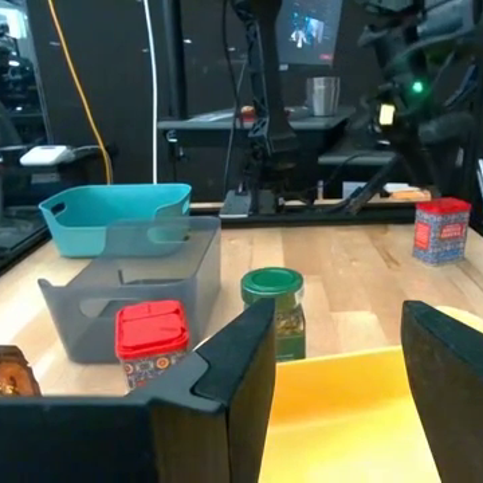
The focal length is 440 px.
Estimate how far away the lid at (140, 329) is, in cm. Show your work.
Actual size ≈ 4.8 cm
Edge pixels: (115, 334), (185, 322)
Size in the image = √((185 − 115)² + (334 − 322)²) = 71 px
Distance = focal length × actual size / size in the image = 440 × 4.8 / 71 = 29.7 cm
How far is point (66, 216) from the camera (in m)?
0.713
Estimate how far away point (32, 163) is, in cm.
213.6
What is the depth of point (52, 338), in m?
0.455
